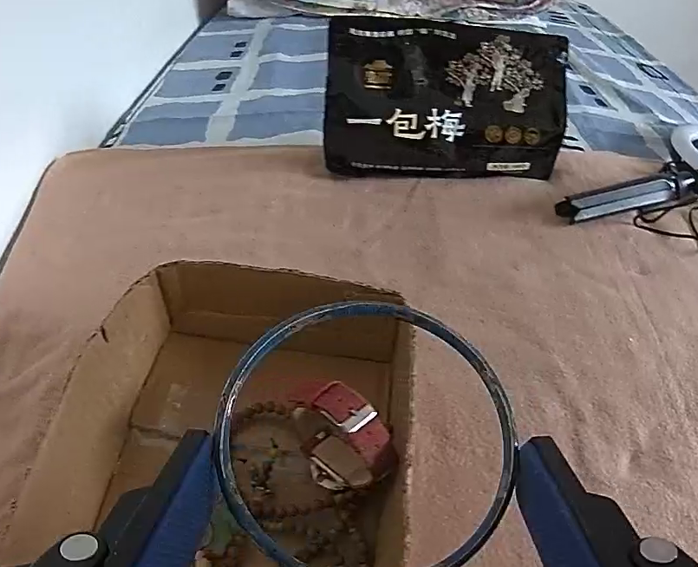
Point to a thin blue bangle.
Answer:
(352,313)

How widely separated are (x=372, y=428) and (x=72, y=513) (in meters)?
0.166

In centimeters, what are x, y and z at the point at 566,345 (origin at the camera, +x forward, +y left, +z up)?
(36.3, -15.7, -4.4)

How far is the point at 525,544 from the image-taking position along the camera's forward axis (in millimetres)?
256

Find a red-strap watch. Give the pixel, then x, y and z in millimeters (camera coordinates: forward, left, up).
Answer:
[349, 434], at (236, 0, -68)

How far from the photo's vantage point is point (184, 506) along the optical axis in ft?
0.304

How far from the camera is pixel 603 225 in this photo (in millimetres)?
474

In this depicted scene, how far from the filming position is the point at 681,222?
0.487 m

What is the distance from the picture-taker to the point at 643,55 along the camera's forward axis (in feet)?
3.302

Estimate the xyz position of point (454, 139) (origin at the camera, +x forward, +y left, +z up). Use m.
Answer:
(0.492, -0.100, 0.138)

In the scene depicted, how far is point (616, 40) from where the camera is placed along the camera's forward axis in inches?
42.40

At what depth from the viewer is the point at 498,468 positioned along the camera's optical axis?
29.2 cm

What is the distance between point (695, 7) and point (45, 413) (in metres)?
1.990

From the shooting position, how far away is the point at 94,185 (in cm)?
48.7

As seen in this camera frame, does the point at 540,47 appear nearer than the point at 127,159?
Yes

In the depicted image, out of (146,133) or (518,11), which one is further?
(518,11)

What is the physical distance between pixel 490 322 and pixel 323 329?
0.125m

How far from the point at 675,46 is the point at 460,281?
1.673m

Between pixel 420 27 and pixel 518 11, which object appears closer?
pixel 420 27

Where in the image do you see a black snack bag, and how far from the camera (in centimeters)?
(443,107), 48.1 centimeters

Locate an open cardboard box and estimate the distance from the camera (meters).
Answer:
(84, 434), 0.259 meters
